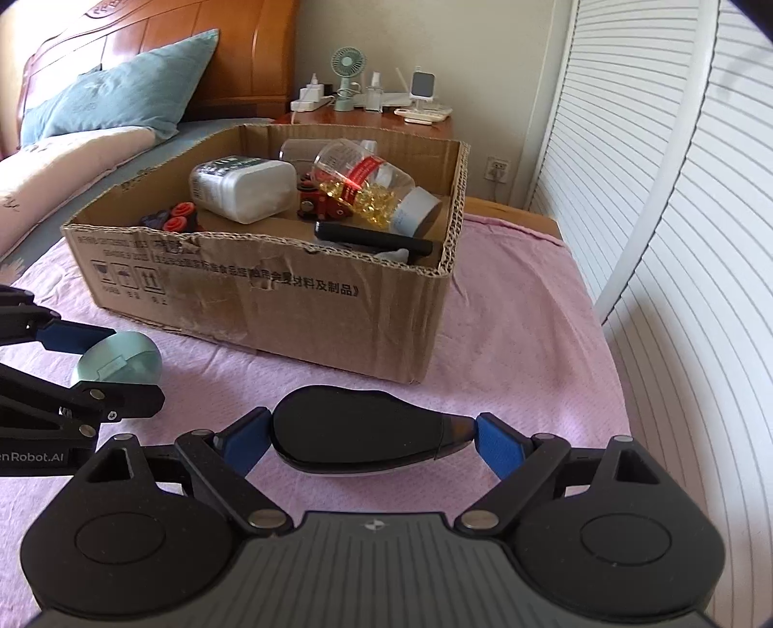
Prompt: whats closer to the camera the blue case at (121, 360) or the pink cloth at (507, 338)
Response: The blue case

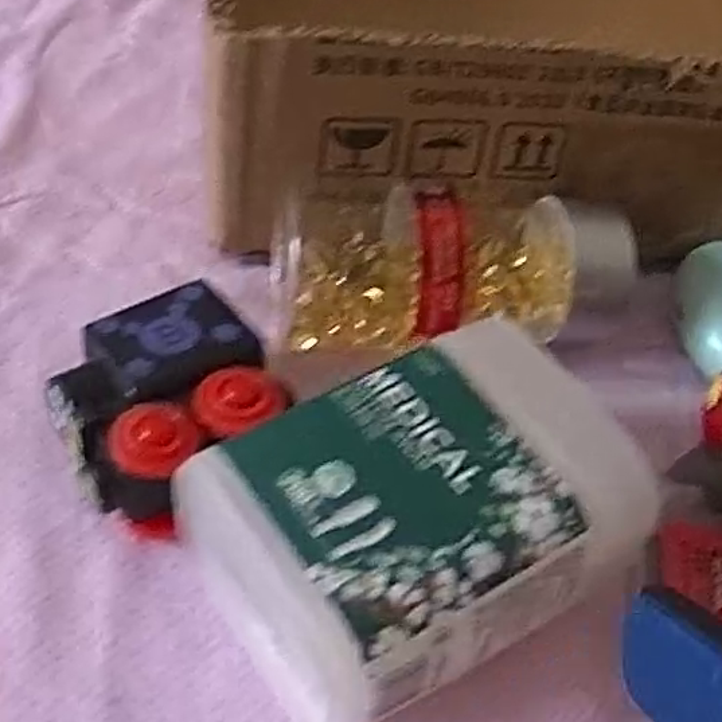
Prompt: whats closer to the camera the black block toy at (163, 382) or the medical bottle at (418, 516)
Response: The medical bottle

